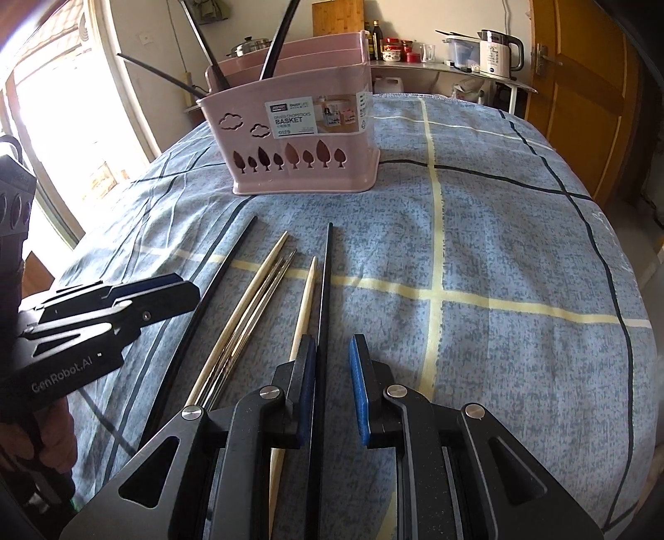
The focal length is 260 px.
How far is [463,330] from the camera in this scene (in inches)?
4.73

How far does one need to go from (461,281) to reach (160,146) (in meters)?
1.583

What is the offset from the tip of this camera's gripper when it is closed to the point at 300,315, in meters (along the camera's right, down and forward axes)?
(-0.018, -0.016, 0.012)

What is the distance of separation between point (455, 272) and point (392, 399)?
98 mm

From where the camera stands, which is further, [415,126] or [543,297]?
[415,126]

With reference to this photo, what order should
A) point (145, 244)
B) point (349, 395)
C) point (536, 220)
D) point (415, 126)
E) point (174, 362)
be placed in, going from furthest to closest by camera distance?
1. point (415, 126)
2. point (145, 244)
3. point (536, 220)
4. point (174, 362)
5. point (349, 395)

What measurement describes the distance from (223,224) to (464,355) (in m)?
0.208

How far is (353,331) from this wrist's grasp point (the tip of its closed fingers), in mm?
15

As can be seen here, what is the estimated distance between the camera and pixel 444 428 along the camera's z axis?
2.44 inches

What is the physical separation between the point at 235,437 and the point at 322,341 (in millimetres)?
78

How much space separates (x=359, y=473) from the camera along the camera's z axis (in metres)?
0.088

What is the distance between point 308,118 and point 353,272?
0.403ft

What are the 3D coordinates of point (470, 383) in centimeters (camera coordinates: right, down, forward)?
(6.9, 5.1, 10.4)

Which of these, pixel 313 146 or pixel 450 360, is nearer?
pixel 450 360

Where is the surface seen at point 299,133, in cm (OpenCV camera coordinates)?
(-2.5, -11.6, 18.0)

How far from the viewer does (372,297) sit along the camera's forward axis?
142mm

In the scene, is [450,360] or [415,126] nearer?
[450,360]

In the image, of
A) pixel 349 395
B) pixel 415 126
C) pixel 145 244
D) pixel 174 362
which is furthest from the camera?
pixel 415 126

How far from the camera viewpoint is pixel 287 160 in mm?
205

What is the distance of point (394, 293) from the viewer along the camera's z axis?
14.1cm

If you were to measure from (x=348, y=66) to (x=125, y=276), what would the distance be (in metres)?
0.265

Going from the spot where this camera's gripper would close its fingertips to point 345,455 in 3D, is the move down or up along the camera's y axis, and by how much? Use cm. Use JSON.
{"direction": "down", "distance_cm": 4.2}

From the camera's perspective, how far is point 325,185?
0.214m

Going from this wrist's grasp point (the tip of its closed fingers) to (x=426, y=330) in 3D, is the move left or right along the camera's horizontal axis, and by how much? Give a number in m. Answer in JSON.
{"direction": "right", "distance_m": 0.049}

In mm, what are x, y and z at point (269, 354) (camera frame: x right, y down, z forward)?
(-33, 41, 132)

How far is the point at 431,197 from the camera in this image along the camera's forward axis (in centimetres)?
18.7

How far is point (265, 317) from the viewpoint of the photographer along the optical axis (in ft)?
0.482
